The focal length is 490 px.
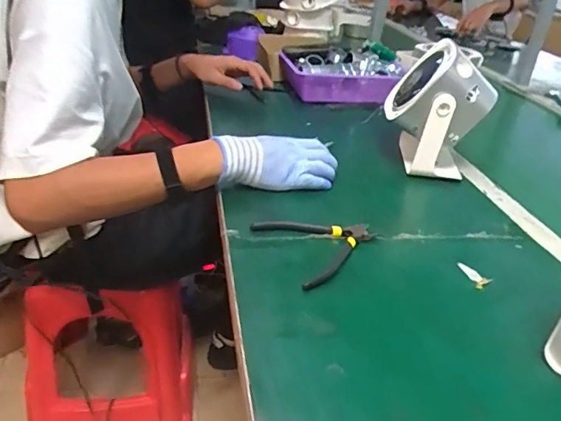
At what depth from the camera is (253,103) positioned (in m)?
1.025

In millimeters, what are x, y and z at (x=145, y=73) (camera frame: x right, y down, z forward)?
(-297, -302, 1073)

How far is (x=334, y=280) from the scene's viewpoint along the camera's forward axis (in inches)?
20.16

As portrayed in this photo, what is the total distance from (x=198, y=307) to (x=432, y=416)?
3.412ft

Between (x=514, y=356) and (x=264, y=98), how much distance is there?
2.531ft

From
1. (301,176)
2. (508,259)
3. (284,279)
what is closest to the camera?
(284,279)

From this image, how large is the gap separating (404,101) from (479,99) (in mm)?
107

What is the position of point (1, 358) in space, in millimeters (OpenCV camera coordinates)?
(-769, 409, 1344)

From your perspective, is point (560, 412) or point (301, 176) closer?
point (560, 412)

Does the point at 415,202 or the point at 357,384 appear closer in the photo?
the point at 357,384

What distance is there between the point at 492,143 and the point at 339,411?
1.234m

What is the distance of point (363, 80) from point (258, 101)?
229 millimetres

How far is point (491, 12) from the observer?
6.286 feet

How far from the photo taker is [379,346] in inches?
17.13

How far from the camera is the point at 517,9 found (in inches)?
87.95

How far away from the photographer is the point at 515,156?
4.500 feet

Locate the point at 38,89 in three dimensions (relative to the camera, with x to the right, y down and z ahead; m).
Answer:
(-0.292, -0.146, 0.588)

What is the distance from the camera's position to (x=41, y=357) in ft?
3.127

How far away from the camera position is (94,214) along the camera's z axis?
0.603 m

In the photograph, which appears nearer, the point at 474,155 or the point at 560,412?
the point at 560,412

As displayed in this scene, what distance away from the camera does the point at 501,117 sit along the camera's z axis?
1.395 meters

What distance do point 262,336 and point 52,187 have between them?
323 millimetres

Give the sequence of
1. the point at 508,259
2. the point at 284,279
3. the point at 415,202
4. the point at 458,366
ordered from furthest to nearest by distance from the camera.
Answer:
the point at 415,202
the point at 508,259
the point at 284,279
the point at 458,366
